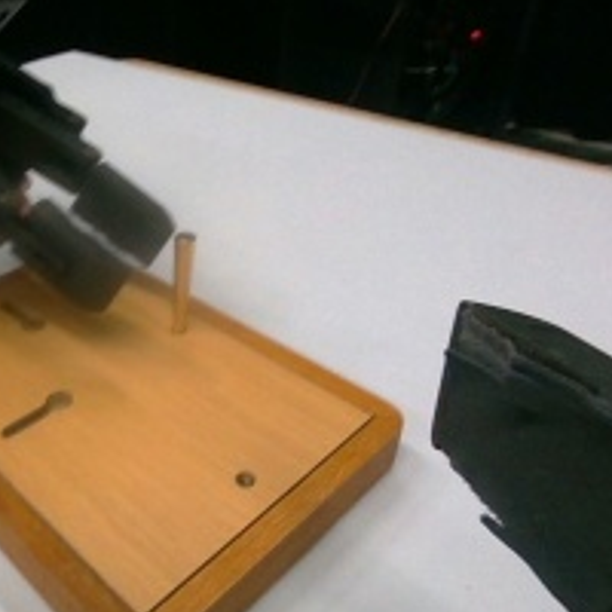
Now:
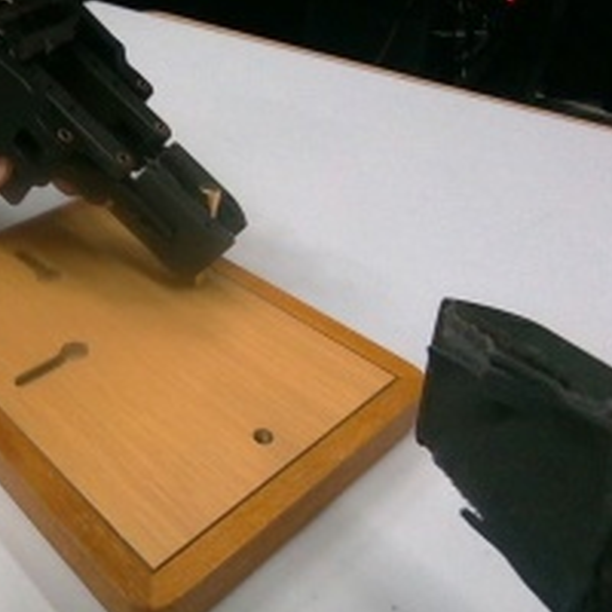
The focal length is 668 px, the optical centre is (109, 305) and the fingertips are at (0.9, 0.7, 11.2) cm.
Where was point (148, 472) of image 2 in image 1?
[134, 520]
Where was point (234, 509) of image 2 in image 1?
[218, 553]
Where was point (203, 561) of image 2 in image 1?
[190, 607]
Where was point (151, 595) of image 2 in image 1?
out of view
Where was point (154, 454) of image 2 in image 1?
[139, 501]
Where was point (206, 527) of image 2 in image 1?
[192, 573]
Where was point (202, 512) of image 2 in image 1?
[187, 558]
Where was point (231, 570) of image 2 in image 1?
out of view
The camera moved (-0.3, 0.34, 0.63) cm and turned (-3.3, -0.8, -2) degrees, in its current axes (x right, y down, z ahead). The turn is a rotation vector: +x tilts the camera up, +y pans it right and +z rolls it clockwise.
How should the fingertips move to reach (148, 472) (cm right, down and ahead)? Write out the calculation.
Same point in image 1: (134, 520)
Lens distortion: small
Corrected for the turn = (134, 520) rotated by (3.3, 0.8, 2) degrees = (136, 479)
Parallax in x = 136 - 148 = -12 px
Pixels from centre = 136 - 109 = 27 px
Depth = (focal length * move right - pixels from centre * move ahead) / parallax = (668 * (-0.3) - 27 * 0.63) / (-12) = (-200.4 - 17.01) / (-12) = -217.41 / (-12) = 18.1 cm
Right of the camera = (x - centre x) * depth / focal length = (148 - 109) * 18.1 / 668 = 1.1 cm
Down from the camera = (y - centre y) * depth / focal length = (472 - 305) * 18.1 / 668 = 4.5 cm
Offset = (right, down, depth) - fingertips = (1.1, 4.5, 18.1) - (0.9, 0.7, 11.2) = (0.2, 3.8, 6.9) cm
Would closing now pinch that exact spot? no
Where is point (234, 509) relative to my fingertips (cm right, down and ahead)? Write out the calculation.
Same point in image 1: (218, 553)
Lens distortion: small, but there's too little parallax to triangulate reliably
Depth: about 17.4 cm
Right of the camera = (x - centre x) * depth / focal length = (234 - 109) * 17.4 / 668 = 3.3 cm
Down from the camera = (y - centre y) * depth / focal length = (509 - 305) * 17.4 / 668 = 5.3 cm
Offset = (right, down, depth) - fingertips = (3.3, 5.3, 17.4) - (0.9, 0.7, 11.2) = (2.4, 4.6, 6.2) cm
Would closing now pinch that exact spot? no
